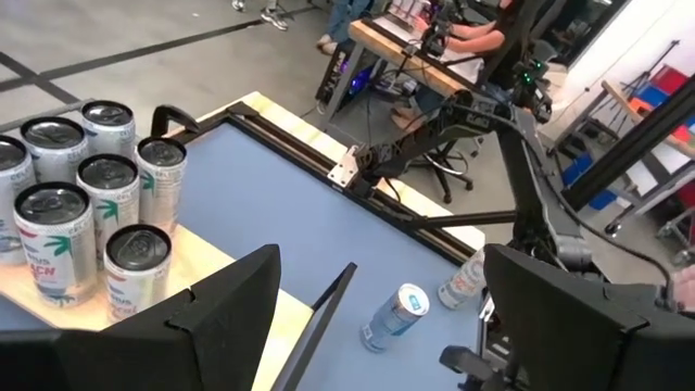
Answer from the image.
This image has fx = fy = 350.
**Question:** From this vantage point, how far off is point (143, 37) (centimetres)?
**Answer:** 226

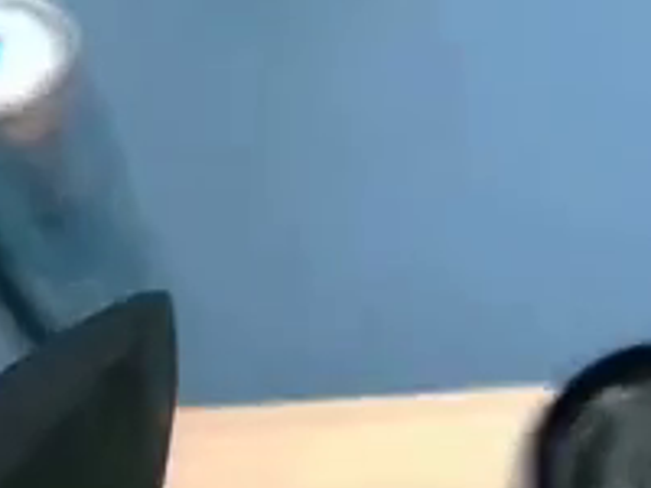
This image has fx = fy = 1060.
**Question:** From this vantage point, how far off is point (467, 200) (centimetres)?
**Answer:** 44

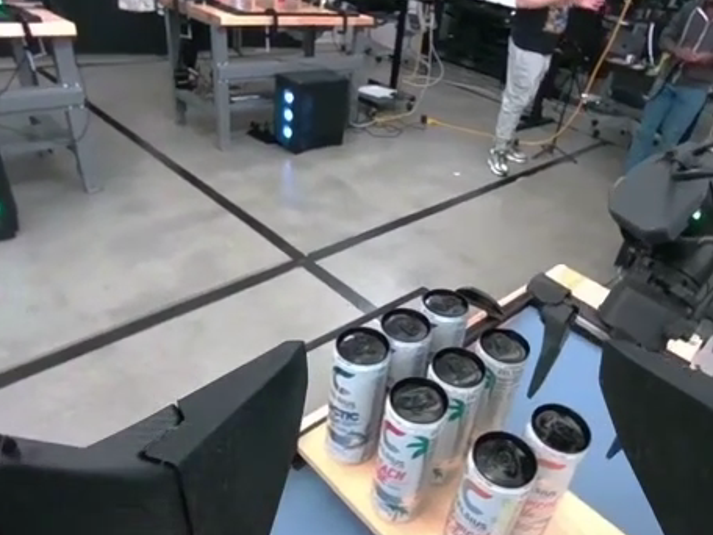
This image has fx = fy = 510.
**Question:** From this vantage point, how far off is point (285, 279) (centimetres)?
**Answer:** 228

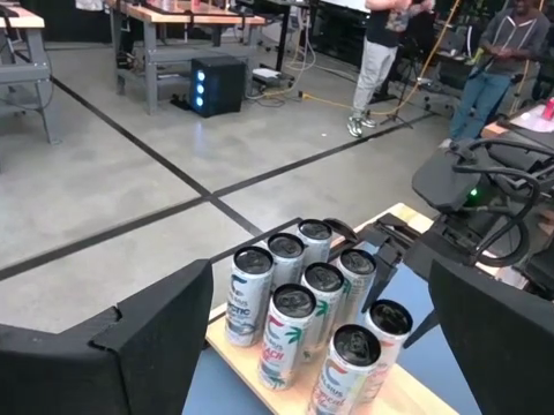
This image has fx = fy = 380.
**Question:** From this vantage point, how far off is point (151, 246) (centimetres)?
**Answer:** 196

